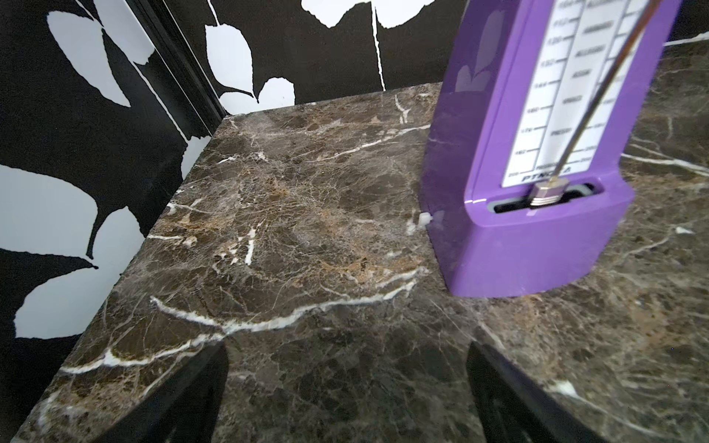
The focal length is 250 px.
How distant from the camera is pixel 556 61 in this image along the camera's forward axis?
94 millimetres

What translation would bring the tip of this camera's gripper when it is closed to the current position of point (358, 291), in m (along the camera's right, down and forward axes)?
(0.006, 0.002, 0.087)

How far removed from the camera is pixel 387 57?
13.59 inches

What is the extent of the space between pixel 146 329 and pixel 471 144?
0.260 m

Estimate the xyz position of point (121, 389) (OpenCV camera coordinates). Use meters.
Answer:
(-0.156, 0.112, 0.170)

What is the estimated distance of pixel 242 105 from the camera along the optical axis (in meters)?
0.411

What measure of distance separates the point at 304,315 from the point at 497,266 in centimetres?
13.0

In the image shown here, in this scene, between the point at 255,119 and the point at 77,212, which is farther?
the point at 255,119

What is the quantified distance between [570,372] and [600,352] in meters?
0.021

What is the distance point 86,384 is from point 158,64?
35.4cm

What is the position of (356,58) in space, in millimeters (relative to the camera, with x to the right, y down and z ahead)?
(10, -207, 349)

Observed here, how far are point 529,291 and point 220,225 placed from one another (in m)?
0.265

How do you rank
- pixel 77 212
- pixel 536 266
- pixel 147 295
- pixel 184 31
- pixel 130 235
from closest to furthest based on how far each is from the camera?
pixel 536 266 → pixel 147 295 → pixel 77 212 → pixel 130 235 → pixel 184 31

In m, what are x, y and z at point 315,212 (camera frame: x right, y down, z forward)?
(-0.033, -0.003, 0.241)

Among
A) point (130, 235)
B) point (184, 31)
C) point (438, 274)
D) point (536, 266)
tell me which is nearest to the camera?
point (536, 266)

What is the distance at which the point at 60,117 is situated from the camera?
0.774 feet

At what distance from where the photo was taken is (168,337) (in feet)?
0.614

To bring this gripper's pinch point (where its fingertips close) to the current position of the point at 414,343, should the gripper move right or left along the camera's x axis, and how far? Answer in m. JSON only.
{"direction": "right", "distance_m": 0.040}

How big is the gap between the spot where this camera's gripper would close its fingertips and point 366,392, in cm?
6.7

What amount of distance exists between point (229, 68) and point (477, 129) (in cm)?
38.8

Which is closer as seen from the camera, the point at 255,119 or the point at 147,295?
the point at 147,295

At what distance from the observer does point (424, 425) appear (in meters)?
0.129

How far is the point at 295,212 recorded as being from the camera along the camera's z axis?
247mm

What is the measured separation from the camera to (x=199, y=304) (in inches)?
7.88

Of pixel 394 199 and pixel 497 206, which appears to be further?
pixel 394 199

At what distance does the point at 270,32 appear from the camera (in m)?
0.335

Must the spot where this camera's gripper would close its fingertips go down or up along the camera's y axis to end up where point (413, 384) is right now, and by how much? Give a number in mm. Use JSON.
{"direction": "down", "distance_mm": 40}
